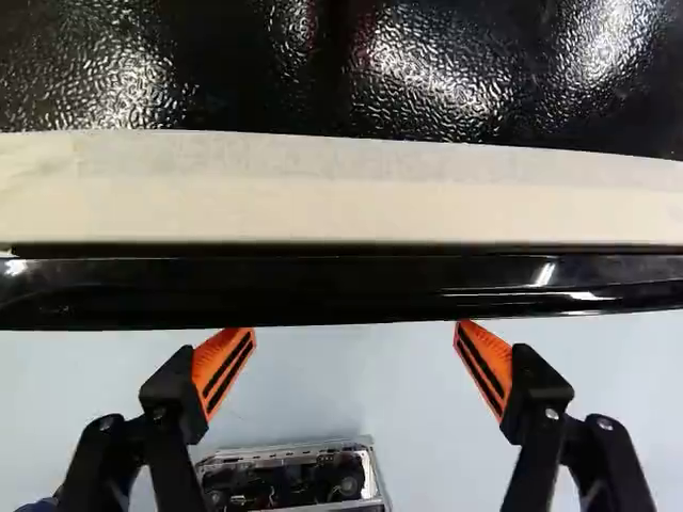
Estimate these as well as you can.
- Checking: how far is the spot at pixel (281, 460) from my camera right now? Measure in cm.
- I'd estimate 78 centimeters.
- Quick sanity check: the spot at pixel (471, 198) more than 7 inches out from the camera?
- no
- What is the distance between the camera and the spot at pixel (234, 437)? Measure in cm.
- Estimated at 84 centimeters.
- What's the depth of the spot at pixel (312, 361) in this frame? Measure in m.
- That's 0.89 meters.
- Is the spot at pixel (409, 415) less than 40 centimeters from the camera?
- no
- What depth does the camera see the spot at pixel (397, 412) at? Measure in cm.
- I'd estimate 90 centimeters.
